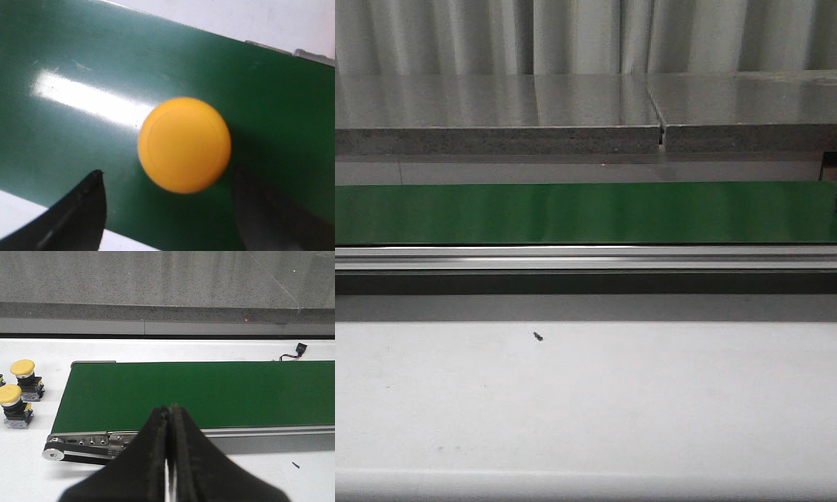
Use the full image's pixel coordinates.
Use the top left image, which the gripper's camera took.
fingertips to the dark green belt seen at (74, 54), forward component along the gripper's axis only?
9.3 centimetres
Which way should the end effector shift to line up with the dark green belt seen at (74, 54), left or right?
left
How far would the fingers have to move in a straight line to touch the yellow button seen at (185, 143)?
2.1 centimetres
